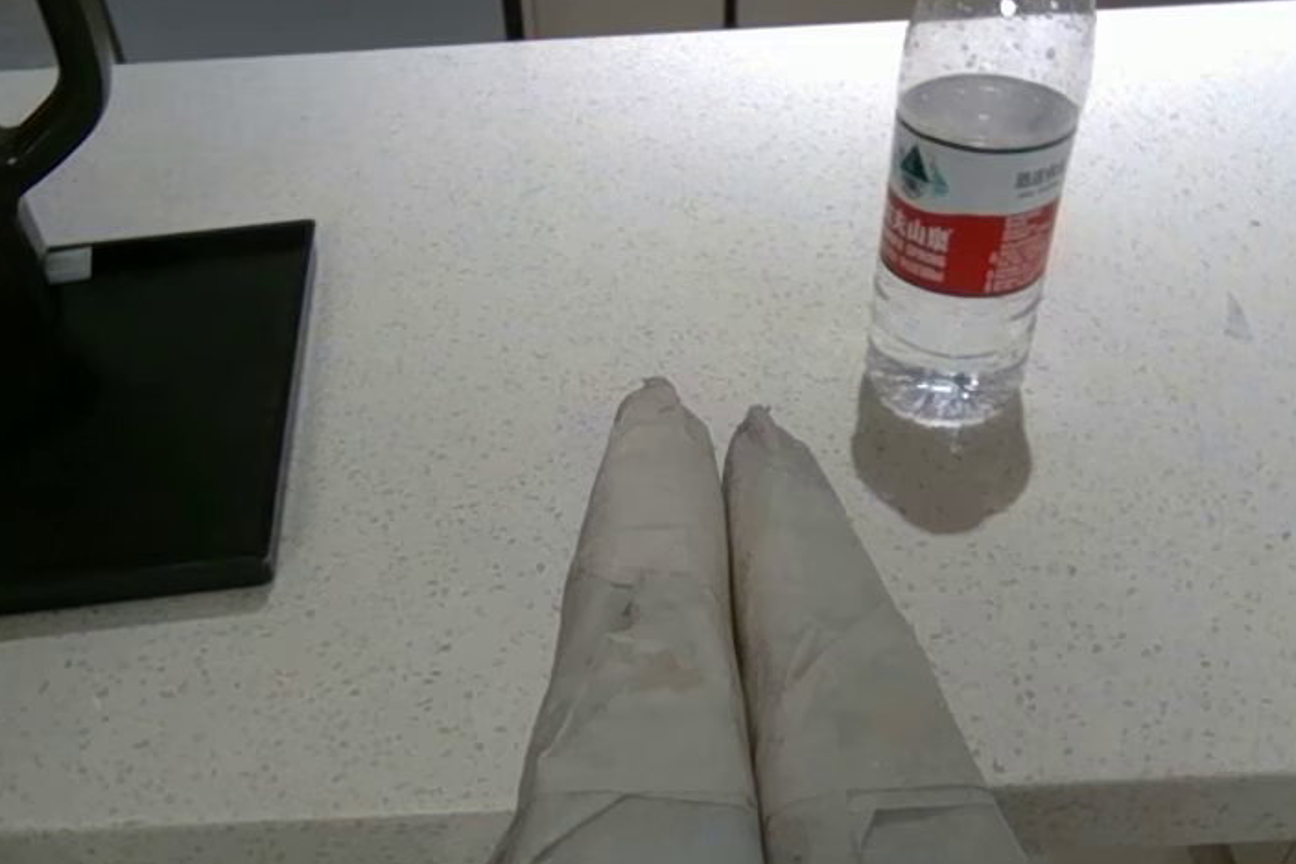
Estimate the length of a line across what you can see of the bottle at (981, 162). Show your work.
Physical size ≈ 5.8 cm
Edge pixels: (890, 152), (1066, 172)
Size in pixels = √((1066 − 890)² + (172 − 152)²) = 177 px
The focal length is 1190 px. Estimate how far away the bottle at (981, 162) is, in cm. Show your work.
Distance from the camera = focal length × physical size ÷ size in pixels = 1190 × 5.8 ÷ 177 = 39.0 cm
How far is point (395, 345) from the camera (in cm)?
52.1
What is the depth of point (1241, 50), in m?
0.690
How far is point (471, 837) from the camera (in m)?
0.356
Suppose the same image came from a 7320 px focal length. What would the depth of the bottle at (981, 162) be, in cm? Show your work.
Distance from the camera = focal length × physical size ÷ size in pixels = 7320 × 5.8 ÷ 177 = 239.9 cm
